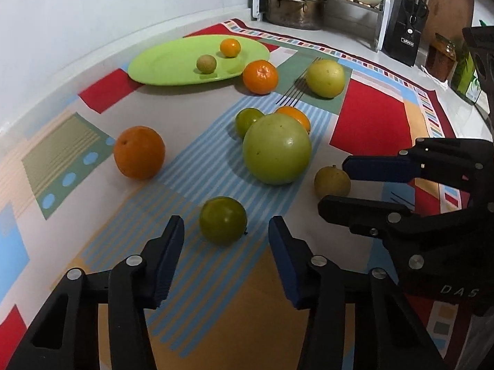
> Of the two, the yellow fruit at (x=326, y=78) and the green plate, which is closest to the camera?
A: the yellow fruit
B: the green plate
A
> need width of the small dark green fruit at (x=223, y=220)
1.1 inches
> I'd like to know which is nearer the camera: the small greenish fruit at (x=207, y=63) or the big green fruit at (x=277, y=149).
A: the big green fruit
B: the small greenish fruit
A
